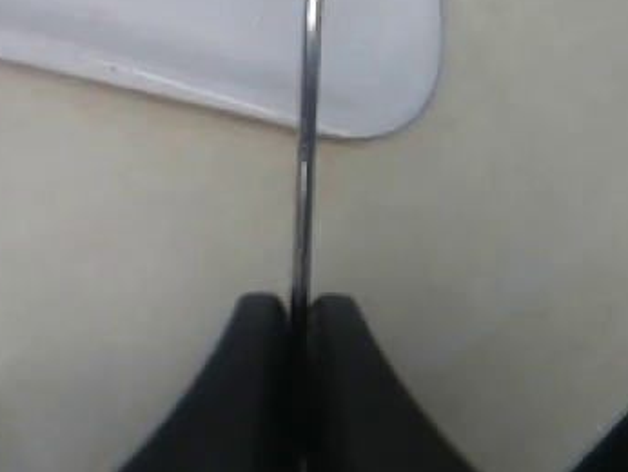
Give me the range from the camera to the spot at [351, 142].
9 inches.
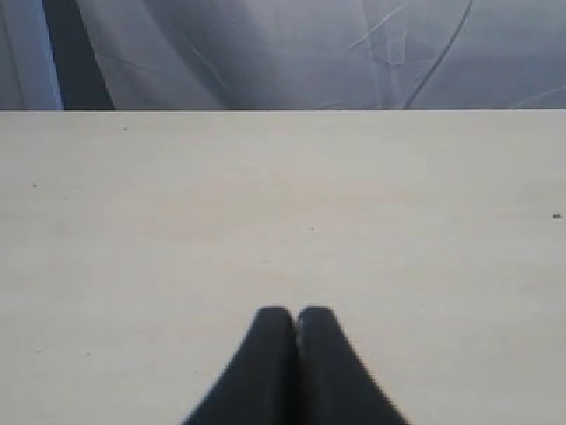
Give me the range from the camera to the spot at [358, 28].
30 inches.
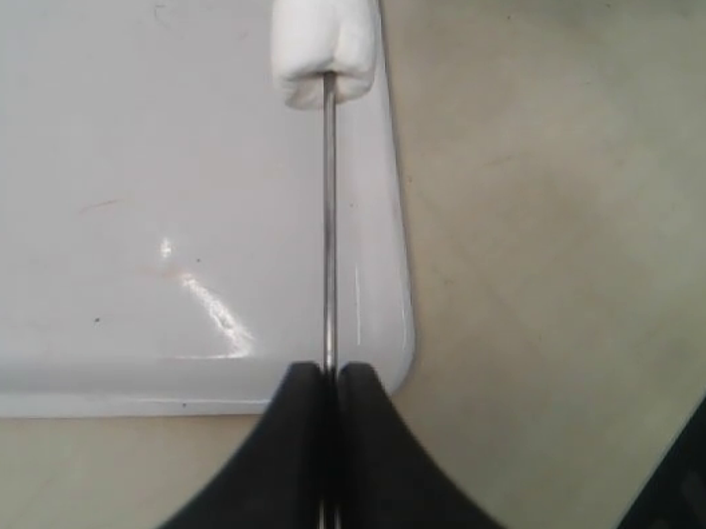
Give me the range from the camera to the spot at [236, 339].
9 inches.
